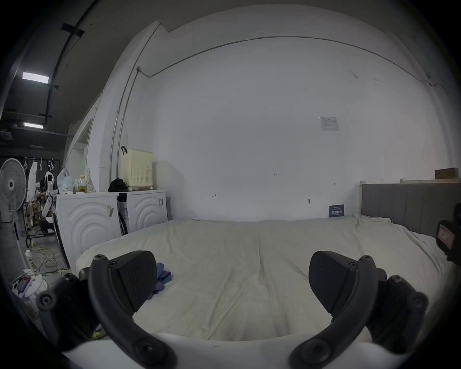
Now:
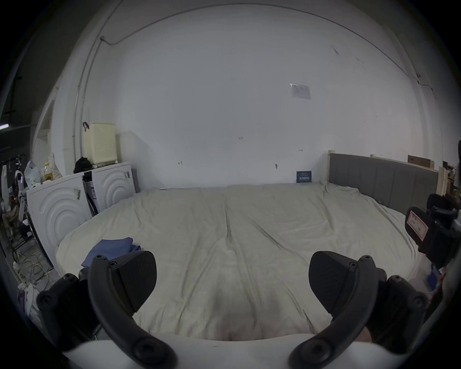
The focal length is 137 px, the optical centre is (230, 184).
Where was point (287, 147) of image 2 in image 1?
[319, 182]
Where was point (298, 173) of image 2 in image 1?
[331, 207]
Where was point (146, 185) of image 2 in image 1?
[179, 214]
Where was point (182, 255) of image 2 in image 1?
[213, 286]
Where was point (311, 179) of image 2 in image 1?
[344, 213]
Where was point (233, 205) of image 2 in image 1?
[267, 241]
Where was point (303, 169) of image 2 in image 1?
[336, 203]
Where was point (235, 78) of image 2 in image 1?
[266, 114]
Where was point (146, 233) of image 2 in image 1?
[177, 260]
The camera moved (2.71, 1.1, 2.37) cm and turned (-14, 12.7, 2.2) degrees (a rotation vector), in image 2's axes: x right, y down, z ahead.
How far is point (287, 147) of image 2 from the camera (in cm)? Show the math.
Match in image 1: (319, 182)
Lens distortion: too large to triangulate
Depth by eye ≈ 124.3 cm
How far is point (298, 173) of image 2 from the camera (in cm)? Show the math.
Match in image 1: (331, 207)
Lens distortion: too large to triangulate
Depth by eye ≈ 128.8 cm
